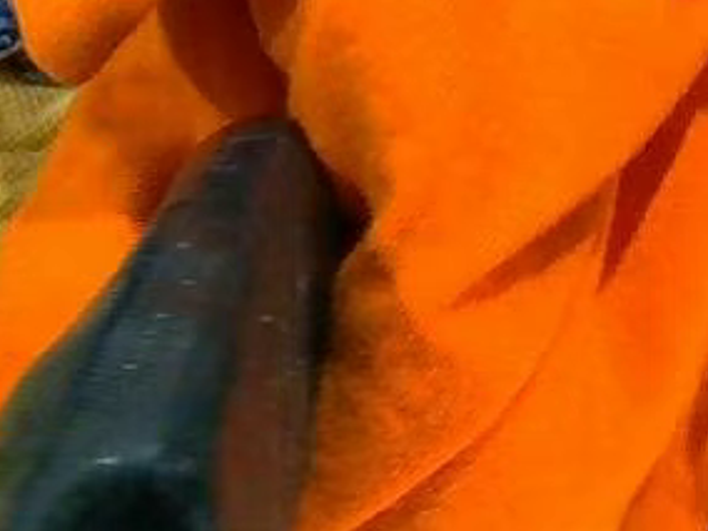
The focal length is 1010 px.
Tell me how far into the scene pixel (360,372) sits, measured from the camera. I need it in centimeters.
The depth is 9.3 cm.
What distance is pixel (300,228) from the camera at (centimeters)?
The depth is 8.9 cm.
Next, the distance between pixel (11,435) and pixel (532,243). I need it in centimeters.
About 4.8 cm, straight-line.
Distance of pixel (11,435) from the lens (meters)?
0.066 m.
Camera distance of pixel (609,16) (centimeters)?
About 9.2 cm from the camera.
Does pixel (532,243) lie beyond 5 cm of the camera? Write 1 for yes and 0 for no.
1
